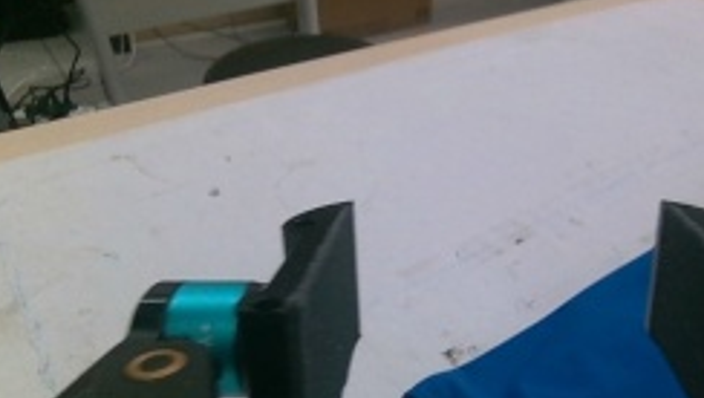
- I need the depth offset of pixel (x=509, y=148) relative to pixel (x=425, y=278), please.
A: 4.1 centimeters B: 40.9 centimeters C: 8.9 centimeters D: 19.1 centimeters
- C
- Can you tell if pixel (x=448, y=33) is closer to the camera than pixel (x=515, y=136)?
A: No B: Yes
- A
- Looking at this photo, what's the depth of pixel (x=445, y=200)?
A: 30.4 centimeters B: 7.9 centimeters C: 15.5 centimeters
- A
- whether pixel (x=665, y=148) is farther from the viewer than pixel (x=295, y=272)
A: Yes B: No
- A
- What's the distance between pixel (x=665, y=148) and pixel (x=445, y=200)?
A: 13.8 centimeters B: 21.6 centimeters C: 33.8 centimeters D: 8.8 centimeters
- A
